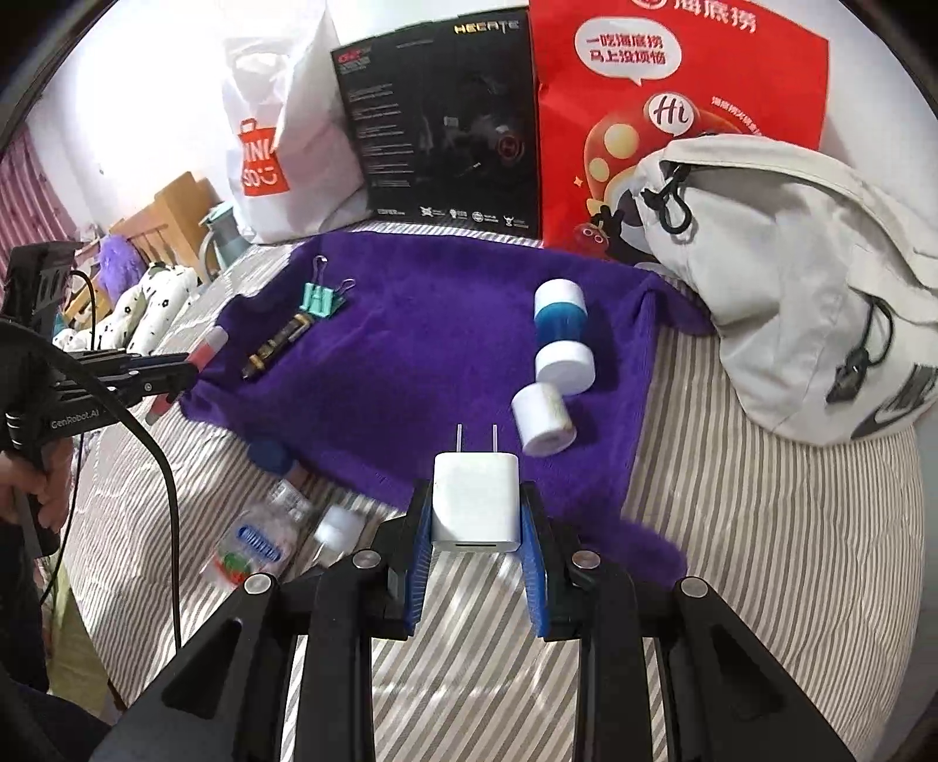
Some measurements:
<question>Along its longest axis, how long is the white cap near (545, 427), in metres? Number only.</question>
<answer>0.041</answer>
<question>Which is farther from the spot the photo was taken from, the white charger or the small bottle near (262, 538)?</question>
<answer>small bottle</answer>
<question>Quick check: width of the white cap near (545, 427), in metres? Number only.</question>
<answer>0.028</answer>
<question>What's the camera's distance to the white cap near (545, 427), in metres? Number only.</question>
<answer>0.184</answer>
